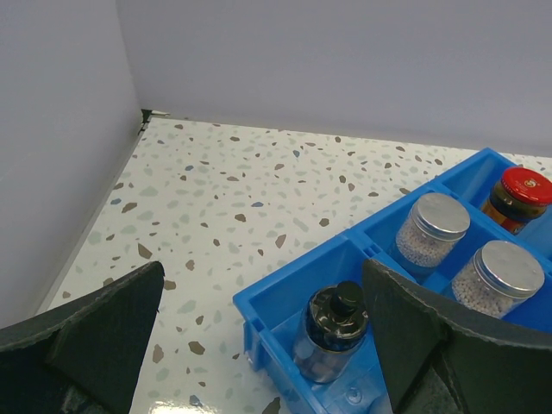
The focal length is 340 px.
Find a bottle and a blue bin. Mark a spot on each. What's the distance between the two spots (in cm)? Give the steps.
Bottle: at (334, 318), depth ≈ 29.7 cm
Blue bin: at (271, 305), depth ≈ 35.1 cm
Offset across the image ≈ 5.7 cm
Depth offset = 35.1 − 29.7 = 5.4 cm
Distance = √(offset across the image² + depth offset²) = √(5.7² + 5.4²) = 7.9 cm
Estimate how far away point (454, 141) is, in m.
0.726
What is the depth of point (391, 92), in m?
0.653
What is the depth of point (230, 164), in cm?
60.2
